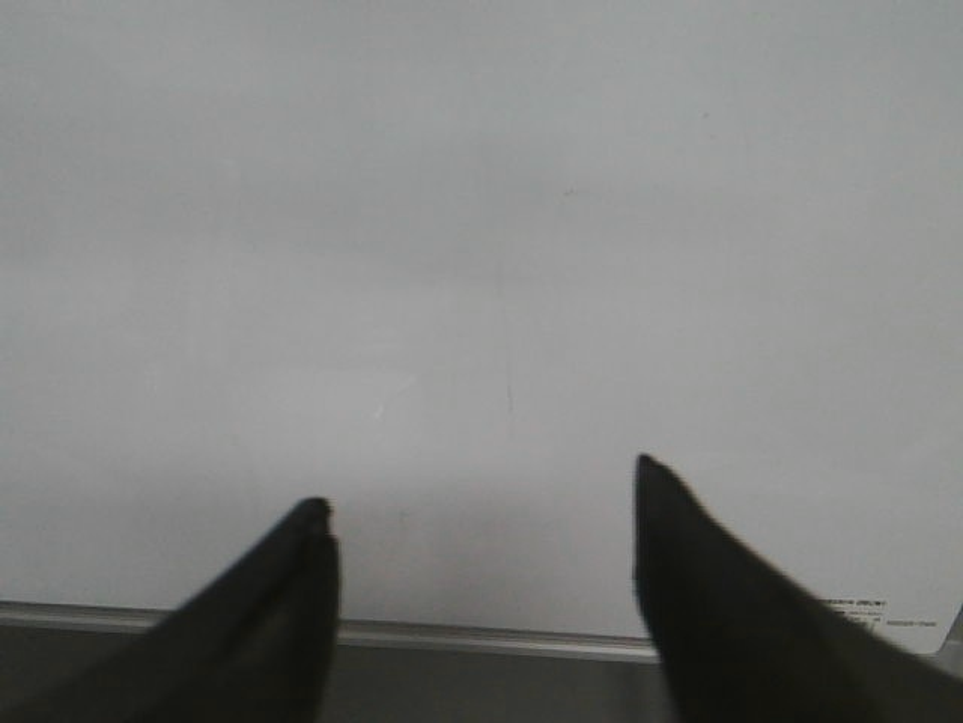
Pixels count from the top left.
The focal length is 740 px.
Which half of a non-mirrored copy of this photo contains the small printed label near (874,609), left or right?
right
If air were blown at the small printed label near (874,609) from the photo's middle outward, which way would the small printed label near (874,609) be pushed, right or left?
right
